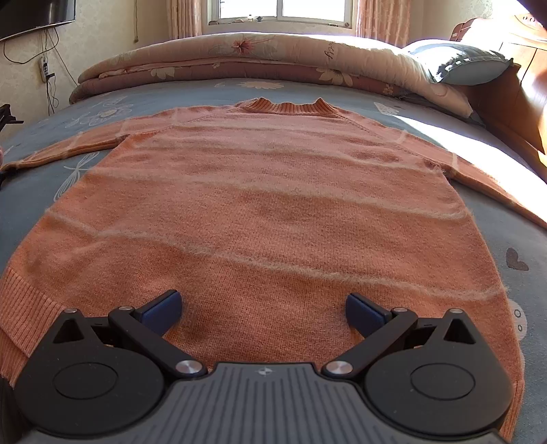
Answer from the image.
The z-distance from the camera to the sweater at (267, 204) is 223 mm.
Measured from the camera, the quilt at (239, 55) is 806 mm away.
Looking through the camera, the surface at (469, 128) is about 598 mm away.
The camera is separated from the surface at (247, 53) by 793 mm.
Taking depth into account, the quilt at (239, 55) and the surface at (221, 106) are 509 mm apart.
